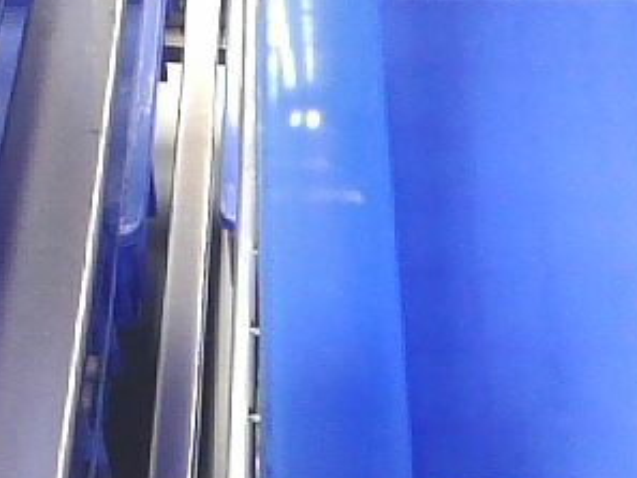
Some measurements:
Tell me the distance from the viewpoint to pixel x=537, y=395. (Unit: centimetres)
27.6

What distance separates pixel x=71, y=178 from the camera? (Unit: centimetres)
36.6

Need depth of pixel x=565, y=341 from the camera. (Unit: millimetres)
287

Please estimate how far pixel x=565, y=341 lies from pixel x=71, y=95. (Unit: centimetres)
20.2

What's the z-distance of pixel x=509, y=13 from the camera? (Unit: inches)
13.2

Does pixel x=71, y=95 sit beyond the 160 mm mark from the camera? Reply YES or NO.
YES

